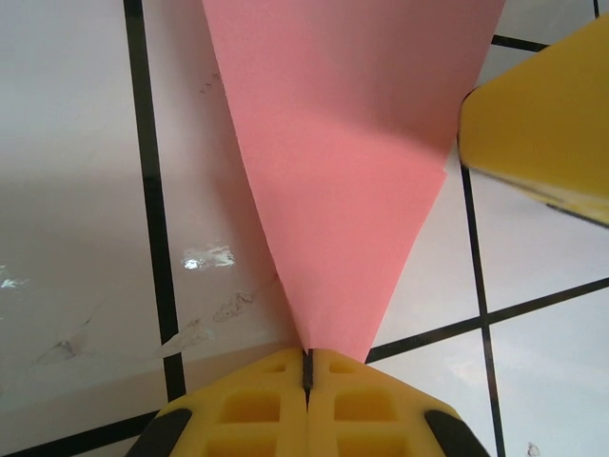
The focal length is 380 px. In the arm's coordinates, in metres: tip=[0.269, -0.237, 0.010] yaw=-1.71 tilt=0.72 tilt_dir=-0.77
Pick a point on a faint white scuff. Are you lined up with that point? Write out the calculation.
Faint white scuff: pixel (195, 259)
Going straight down, the gripper lands at: (301, 364)
Gap right in the image: about -0.028 m
Gap up in the image: about 0.027 m
Image right, in the arm's axes = (cos(yaw), sin(yaw)) = (cos(-1.71), sin(-1.71)) = (-0.139, -0.990)
Image up, in the arm's axes = (-sin(yaw), cos(yaw)) = (0.990, -0.139)
Move = gap right * image right + gap up * image up = -0.028 * (-0.139, -0.990) + 0.027 * (0.990, -0.139) = (0.031, 0.024) m
Target = tip + move = (0.269, -0.237) + (0.031, 0.024) = (0.300, -0.213) m
Length of the move = sqrt(0.031^2 + 0.024^2) = 0.039 m
Lined up (within 0.02 m)? 0.039 >= 0.02, so no
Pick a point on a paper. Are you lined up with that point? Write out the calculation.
Paper: pixel (347, 89)
Going straight down, the gripper lands at: (301, 364)
Gap right in the image: about 0.012 m
Gap up in the image: about 0.074 m
Image right, in the arm's axes = (cos(yaw), sin(yaw)) = (cos(-1.71), sin(-1.71)) = (-0.139, -0.990)
Image up, in the arm's axes = (-sin(yaw), cos(yaw)) = (0.990, -0.139)
Move = gap right * image right + gap up * image up = 0.012 * (-0.139, -0.990) + 0.074 * (0.990, -0.139) = (0.072, -0.022) m
Target = tip + move = (0.269, -0.237) + (0.072, -0.022) = (0.341, -0.259) m
Length of the move = sqrt(0.072^2 + (-0.022)^2) = 0.075 m
Lined up (within 0.02 m)? 0.075 >= 0.02, so no
